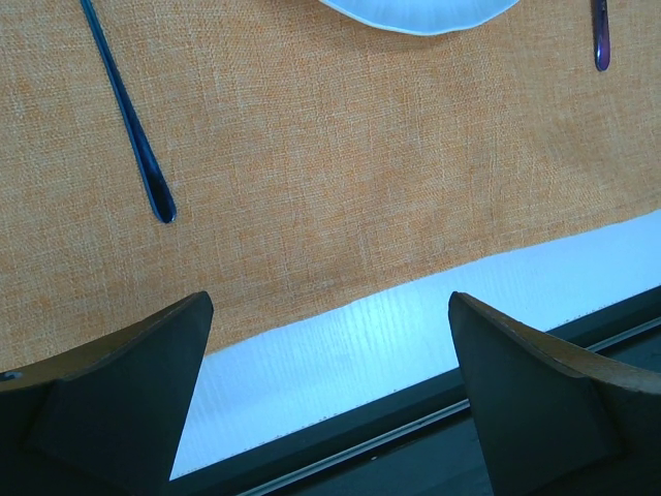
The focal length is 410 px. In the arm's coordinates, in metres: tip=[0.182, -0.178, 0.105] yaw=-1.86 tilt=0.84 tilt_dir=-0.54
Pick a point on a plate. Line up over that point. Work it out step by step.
Plate: at (423, 18)
Where the gripper would land: (290, 272)
Offset right in the image: about 0.066 m
Offset up in the image: about 0.135 m
Image right, in the arm's axes = (cos(yaw), sin(yaw)) = (cos(-1.86), sin(-1.86)) = (-0.285, -0.958)
Image up, in the arm's axes = (-sin(yaw), cos(yaw)) = (0.958, -0.285)
Move = offset right * image right + offset up * image up = 0.066 * (-0.285, -0.958) + 0.135 * (0.958, -0.285) = (0.111, -0.102) m
Target = tip + move = (0.182, -0.178) + (0.111, -0.102) = (0.293, -0.280) m
Length of the move = sqrt(0.111^2 + (-0.102)^2) = 0.151 m
Lined up before moving (within 0.02 m)? 0.151 >= 0.02, so no
